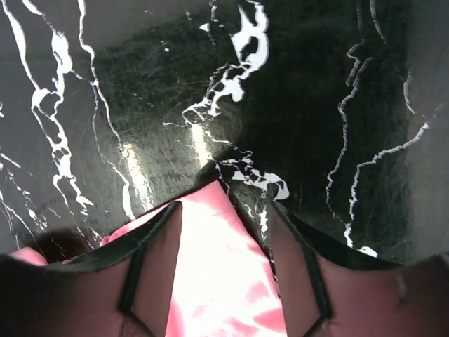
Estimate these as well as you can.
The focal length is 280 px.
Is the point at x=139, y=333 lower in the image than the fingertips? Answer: Yes
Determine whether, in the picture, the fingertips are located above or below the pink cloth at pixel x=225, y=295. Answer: Above
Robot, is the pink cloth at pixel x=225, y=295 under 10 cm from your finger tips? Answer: Yes
